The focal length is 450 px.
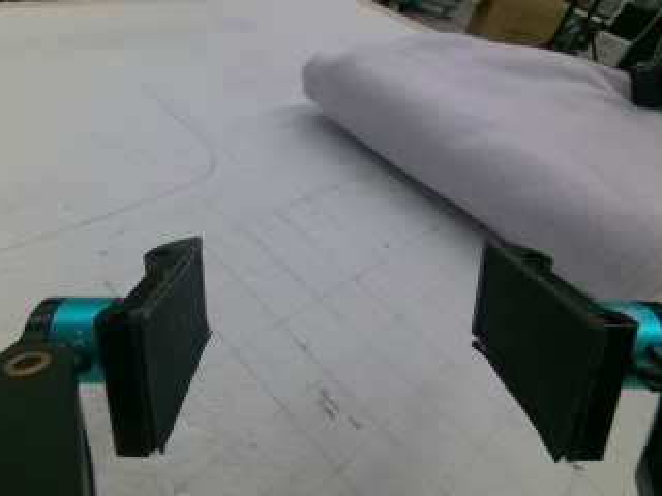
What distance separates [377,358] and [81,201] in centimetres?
13.1

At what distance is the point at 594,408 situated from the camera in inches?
2.76

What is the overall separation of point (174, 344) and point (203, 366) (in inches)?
2.32

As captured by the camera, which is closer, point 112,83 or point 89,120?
point 89,120

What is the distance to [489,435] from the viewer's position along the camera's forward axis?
0.475ft

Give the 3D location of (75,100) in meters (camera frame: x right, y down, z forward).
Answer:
(-0.136, -0.079, 0.228)

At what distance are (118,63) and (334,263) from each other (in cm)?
20.0

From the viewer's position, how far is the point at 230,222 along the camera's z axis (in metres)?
0.188

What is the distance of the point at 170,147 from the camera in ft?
0.709

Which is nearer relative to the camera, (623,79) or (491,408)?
(491,408)

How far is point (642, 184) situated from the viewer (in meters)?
0.203

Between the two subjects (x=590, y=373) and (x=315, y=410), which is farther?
(x=315, y=410)

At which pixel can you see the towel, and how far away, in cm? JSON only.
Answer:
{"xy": [530, 135], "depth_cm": 22.0}

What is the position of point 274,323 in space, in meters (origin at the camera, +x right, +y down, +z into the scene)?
(-0.020, 0.026, 0.155)

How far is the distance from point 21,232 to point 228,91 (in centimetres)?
15.8

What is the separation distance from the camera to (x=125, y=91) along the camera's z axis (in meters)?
0.246

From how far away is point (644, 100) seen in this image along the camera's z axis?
0.283 m

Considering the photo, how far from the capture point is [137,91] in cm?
24.9
